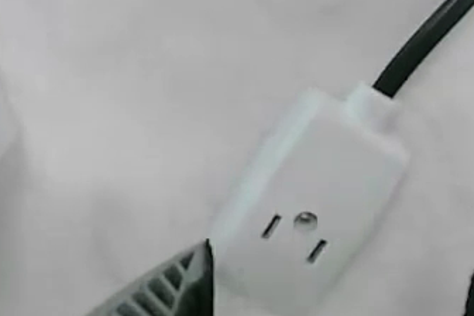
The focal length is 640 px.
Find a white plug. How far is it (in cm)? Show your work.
Location: (313, 193)
Opposite edges: (255, 159), (373, 231)
Size in the image = √((373 − 255)² + (231 − 159)²) = 138 px
Actual size ≈ 3.2 cm
Distance from the camera = focal length × actual size / size in the image = 640 × 3.2 / 138 = 14.8 cm
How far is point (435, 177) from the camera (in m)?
0.157
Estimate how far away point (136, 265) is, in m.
0.169
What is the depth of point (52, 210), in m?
0.164
